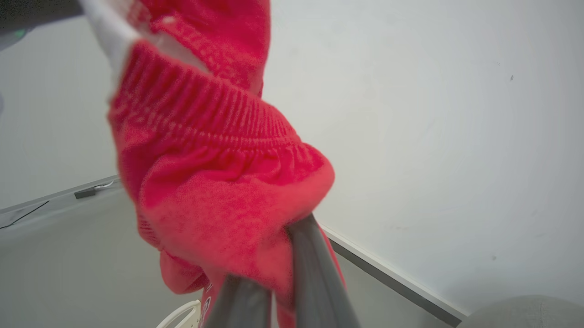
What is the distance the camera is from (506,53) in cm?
34.5

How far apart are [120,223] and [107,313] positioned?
0.313 meters

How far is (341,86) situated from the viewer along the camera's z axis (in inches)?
21.27

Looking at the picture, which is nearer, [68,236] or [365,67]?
[365,67]

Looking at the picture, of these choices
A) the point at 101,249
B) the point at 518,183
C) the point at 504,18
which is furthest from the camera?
the point at 101,249

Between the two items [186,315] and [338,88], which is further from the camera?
[338,88]

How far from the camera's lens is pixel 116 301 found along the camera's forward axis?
52.4 cm

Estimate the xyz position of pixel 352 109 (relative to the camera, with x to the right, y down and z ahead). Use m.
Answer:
(0.147, -0.179, 0.542)

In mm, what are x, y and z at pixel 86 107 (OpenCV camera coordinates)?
(-603, -217, 617)

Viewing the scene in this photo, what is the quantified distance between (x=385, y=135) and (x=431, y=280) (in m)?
0.392

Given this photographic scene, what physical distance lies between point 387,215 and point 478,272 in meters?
0.231

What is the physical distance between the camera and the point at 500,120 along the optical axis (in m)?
0.380

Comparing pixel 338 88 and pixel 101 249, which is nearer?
pixel 338 88

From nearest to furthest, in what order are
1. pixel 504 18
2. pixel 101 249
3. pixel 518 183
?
pixel 504 18 → pixel 518 183 → pixel 101 249

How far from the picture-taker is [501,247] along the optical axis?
0.440 meters

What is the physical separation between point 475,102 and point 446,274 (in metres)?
0.400

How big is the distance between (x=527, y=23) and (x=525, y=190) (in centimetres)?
28.2

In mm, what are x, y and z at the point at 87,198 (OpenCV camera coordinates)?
(-761, 63, 789)

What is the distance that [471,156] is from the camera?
0.424 metres

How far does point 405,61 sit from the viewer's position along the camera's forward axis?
44.0 cm

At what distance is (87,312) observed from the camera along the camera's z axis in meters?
0.492

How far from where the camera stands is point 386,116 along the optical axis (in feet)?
1.635

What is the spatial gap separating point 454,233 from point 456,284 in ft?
0.465
